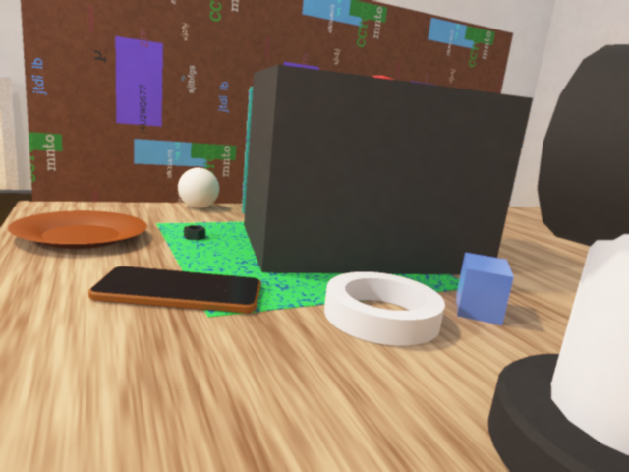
[INFO] the phone at <178, 289> depth: 425 mm
[INFO] the phone at <178, 289>–point <90, 212> distance: 282 mm
[INFO] larger camera distance point <574, 254> or the block at <484, 288>: point <574, 254>
[INFO] excess range of the nut at <195, 232> relative to point <491, 389>: 261 mm
[INFO] point <393, 239> depth: 540 mm
[INFO] est. distance point <574, 254> to the block at <484, 288>: 399 mm
